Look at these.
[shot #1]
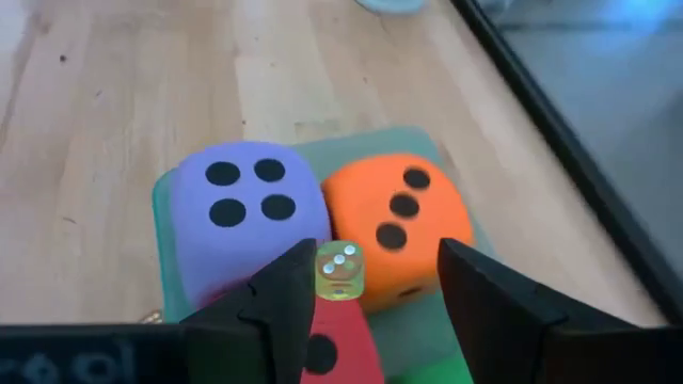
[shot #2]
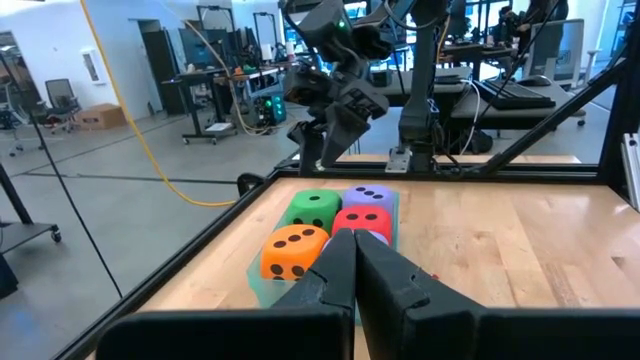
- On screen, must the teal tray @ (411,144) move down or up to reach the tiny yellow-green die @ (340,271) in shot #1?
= down
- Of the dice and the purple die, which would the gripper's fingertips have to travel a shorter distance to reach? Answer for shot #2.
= dice
